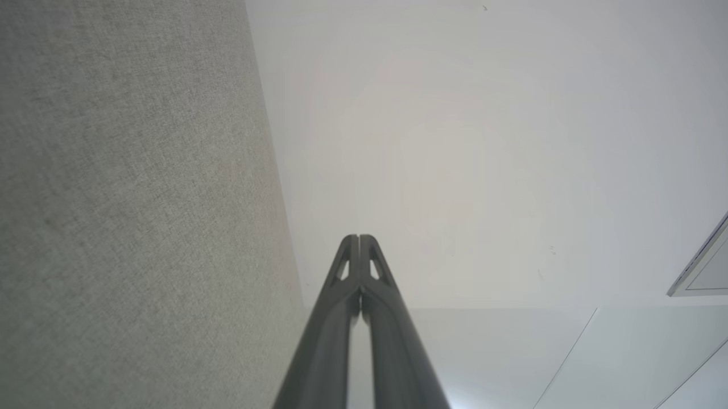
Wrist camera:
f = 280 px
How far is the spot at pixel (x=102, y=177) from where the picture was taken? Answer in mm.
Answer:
The range from the camera to the spot at pixel (x=102, y=177) is 137 mm.
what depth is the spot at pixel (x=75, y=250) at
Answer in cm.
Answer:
Measured from the camera, the spot at pixel (x=75, y=250) is 12.4 cm away.
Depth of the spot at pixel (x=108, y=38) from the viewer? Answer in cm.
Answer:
The spot at pixel (x=108, y=38) sits 14.2 cm from the camera.
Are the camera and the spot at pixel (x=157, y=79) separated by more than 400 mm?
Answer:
no
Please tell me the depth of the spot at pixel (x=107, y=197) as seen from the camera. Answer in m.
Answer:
The distance between the lens and the spot at pixel (x=107, y=197) is 0.140 m.
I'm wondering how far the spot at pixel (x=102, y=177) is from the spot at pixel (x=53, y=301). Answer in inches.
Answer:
The estimated distance from the spot at pixel (x=102, y=177) to the spot at pixel (x=53, y=301) is 2.4 in.
